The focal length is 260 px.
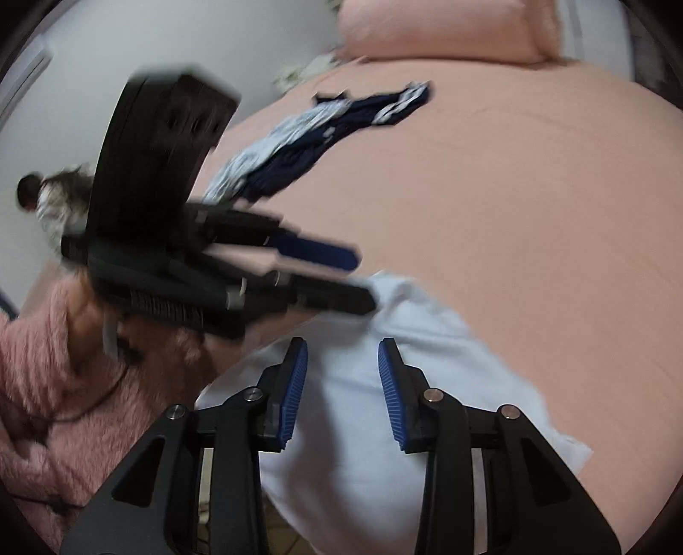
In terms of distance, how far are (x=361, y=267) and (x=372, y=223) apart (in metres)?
0.054

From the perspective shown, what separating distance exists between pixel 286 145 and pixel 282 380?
1.359ft

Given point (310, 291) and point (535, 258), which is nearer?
point (310, 291)

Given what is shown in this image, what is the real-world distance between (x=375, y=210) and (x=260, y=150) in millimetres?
271

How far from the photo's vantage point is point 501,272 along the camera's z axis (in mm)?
175

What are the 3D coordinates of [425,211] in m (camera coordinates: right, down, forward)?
(0.084, -0.067, 0.241)

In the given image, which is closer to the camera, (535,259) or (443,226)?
(535,259)

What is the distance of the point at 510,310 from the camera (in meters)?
0.157

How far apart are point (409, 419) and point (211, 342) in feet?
0.750

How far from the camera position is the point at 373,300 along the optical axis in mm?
131

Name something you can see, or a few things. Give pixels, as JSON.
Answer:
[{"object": "white garment", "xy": [363, 427]}]

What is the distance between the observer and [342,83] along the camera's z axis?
2.339ft

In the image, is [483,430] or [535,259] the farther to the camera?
[535,259]

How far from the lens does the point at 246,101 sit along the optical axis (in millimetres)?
1697

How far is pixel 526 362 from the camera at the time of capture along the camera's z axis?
0.434ft

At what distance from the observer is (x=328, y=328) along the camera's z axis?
15.8cm

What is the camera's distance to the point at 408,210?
249mm

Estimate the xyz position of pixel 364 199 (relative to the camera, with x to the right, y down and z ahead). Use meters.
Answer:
(0.029, -0.091, 0.285)
